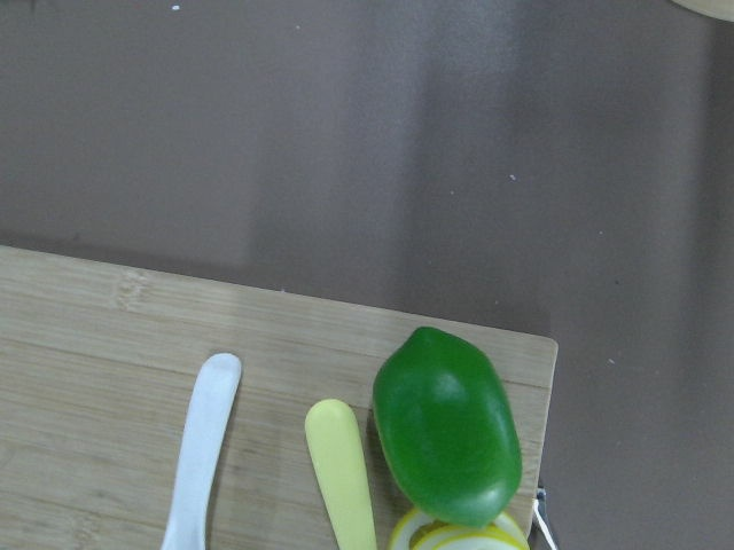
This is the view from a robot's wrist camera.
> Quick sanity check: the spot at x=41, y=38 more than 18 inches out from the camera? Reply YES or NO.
NO.
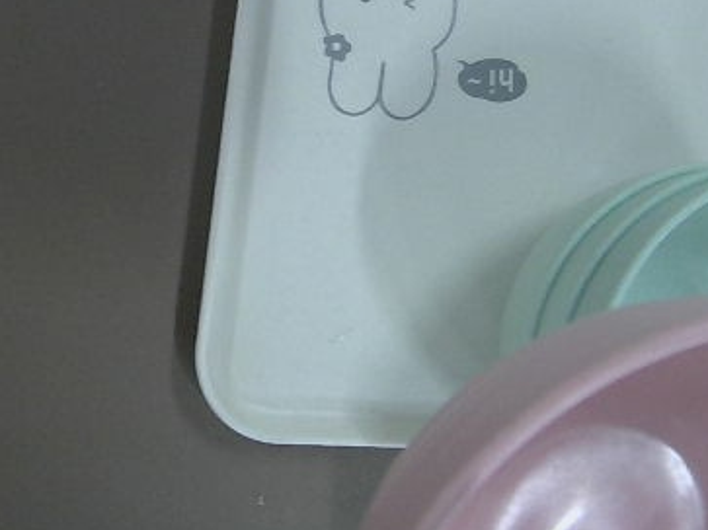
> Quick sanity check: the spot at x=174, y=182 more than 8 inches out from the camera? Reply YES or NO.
YES.
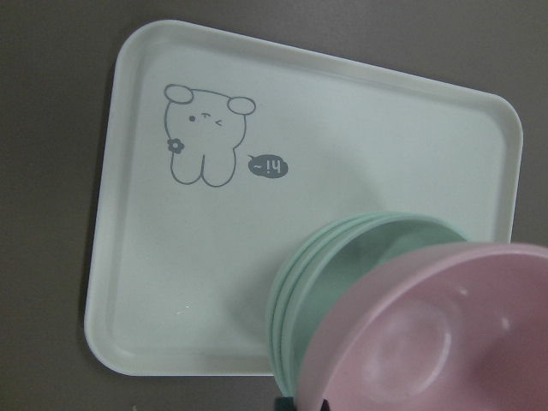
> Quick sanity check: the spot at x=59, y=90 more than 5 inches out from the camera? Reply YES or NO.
YES.
